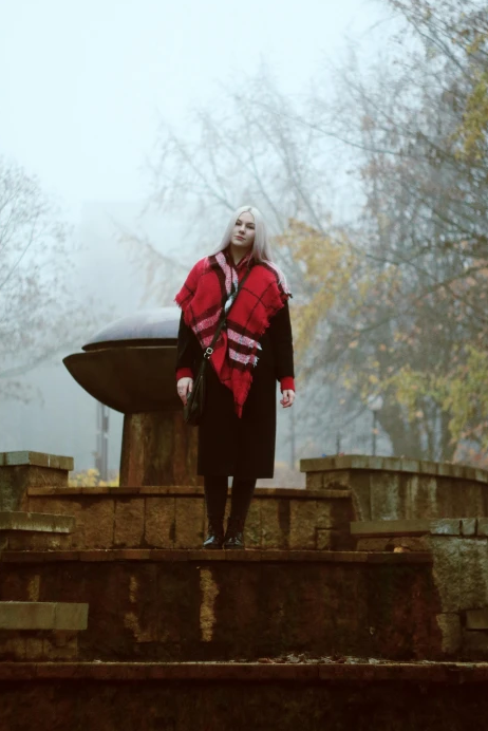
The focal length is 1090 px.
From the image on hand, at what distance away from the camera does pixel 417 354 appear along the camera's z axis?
63.7 ft

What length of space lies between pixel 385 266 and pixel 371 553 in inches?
640

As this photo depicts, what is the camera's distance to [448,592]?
5345mm

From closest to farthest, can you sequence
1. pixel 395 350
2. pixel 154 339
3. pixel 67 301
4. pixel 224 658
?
pixel 224 658 → pixel 154 339 → pixel 395 350 → pixel 67 301

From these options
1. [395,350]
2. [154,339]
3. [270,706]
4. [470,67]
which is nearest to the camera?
[270,706]

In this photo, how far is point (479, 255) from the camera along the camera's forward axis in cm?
1423

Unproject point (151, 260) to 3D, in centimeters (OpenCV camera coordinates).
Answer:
(-212, -241, 2502)

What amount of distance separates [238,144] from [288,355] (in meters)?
18.8

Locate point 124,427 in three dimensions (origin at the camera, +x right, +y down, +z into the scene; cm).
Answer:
(-92, 48, 843)

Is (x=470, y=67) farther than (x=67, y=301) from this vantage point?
No

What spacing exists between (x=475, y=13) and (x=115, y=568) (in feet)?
33.7

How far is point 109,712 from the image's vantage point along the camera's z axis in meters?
4.20

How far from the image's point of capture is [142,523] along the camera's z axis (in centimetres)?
652

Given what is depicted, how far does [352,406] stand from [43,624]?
19091mm

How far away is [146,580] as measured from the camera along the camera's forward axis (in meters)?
5.20

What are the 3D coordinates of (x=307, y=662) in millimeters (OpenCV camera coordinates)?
(263, 1224, 4519)

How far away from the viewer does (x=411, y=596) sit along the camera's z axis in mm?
5321

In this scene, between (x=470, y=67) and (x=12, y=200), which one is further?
(x=12, y=200)

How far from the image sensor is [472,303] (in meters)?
16.9

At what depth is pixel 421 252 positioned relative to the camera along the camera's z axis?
15.6 m

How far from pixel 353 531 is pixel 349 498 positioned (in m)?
0.78

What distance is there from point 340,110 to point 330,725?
1697 centimetres
